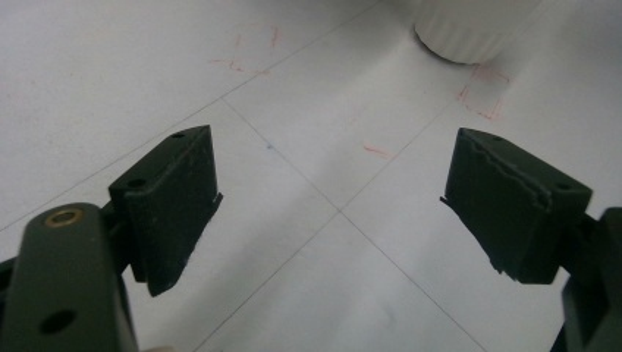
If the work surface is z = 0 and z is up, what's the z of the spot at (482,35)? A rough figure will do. 3 centimeters
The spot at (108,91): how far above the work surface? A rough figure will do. 0 centimeters
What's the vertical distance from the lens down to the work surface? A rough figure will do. 14 centimeters
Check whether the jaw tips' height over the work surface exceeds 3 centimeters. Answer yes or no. Yes
